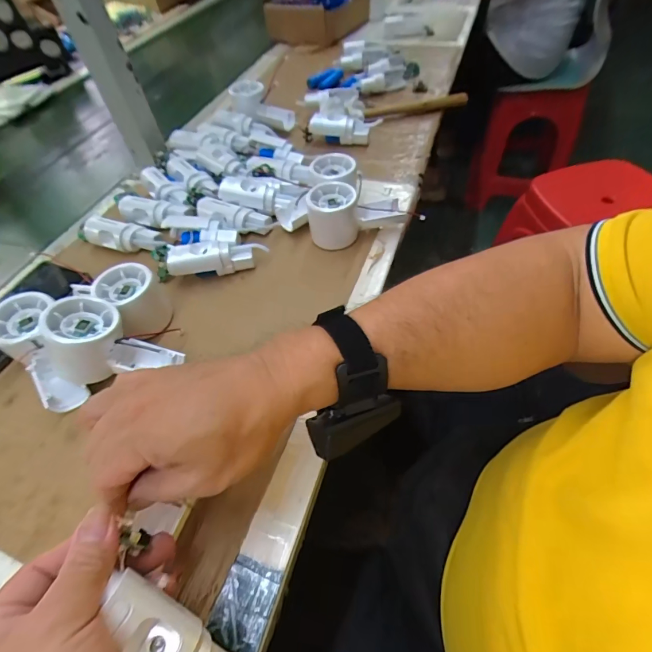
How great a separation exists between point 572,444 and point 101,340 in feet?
1.222

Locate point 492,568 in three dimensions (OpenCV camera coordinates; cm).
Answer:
(12.3, 17.9, 28.2)

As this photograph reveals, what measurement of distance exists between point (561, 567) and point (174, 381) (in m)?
0.249

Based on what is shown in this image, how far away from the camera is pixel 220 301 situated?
0.422m

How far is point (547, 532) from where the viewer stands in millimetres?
243

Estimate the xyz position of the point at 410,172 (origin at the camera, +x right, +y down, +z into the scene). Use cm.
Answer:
(11.9, -21.8, 54.1)

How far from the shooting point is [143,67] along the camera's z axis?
124.6cm

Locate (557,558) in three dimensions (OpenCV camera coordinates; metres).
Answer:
(0.137, 0.138, 0.227)

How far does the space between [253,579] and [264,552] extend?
17mm

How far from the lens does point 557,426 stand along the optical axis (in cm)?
28.7

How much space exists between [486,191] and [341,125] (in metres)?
1.101

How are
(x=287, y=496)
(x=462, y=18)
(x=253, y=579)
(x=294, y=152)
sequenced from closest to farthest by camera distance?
(x=253, y=579) → (x=287, y=496) → (x=294, y=152) → (x=462, y=18)

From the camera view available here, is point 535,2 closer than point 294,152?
No

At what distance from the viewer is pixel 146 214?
1.618 ft

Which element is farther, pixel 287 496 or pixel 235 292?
pixel 235 292

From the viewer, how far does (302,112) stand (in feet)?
2.281

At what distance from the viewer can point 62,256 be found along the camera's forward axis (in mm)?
473

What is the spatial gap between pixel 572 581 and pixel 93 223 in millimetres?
567

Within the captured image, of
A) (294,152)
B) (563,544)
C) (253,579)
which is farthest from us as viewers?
(294,152)

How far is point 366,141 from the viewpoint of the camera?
1.940ft

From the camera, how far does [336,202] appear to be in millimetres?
440

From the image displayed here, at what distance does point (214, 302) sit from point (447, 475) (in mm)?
305

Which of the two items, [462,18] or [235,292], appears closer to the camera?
[235,292]
